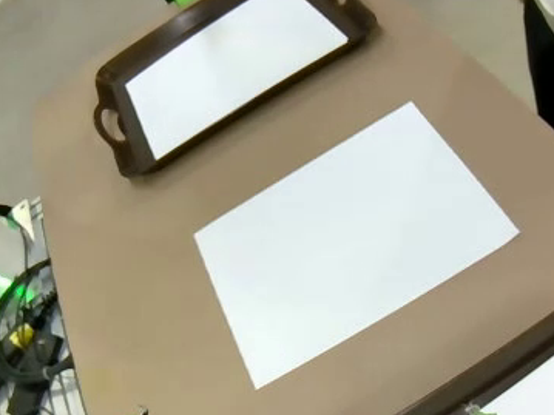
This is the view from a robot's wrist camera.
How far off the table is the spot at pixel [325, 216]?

0.0 centimeters

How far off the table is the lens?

48.4 centimeters

